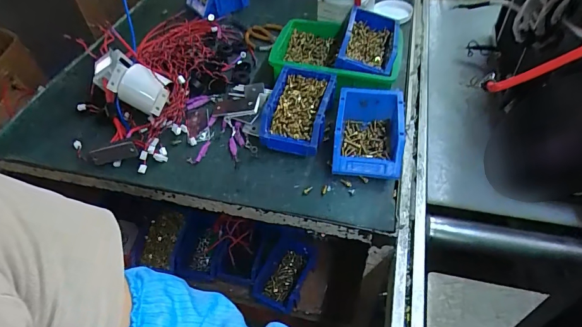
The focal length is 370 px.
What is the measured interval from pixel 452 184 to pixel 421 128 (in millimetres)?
144

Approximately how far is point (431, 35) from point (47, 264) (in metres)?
1.004

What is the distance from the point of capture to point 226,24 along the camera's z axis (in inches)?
38.57

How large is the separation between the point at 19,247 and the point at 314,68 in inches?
23.37

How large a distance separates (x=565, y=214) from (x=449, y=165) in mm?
185

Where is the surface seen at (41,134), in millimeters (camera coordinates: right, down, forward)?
(-490, -57, 726)

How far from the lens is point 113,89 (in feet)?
2.166

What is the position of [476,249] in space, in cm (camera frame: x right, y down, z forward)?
(29.5, 13.6, 58.5)

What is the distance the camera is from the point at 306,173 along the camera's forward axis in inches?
24.86

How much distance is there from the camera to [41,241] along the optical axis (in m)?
0.204

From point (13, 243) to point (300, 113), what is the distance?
0.521 metres

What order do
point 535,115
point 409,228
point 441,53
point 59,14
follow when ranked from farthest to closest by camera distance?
point 59,14, point 441,53, point 535,115, point 409,228

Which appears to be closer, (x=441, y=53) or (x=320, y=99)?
(x=320, y=99)

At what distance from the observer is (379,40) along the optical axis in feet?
2.635

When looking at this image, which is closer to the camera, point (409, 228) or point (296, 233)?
point (409, 228)

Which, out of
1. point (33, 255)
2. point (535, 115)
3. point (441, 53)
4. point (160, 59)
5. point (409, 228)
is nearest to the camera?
point (33, 255)

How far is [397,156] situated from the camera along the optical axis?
1.927 feet

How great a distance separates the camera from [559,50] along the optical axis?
1.942 feet

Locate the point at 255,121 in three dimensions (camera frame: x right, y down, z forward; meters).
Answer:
(-0.065, -0.077, 0.679)

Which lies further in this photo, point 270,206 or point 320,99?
point 320,99

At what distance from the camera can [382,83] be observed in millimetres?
677

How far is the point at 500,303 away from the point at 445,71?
54.0 centimetres

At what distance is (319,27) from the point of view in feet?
2.788
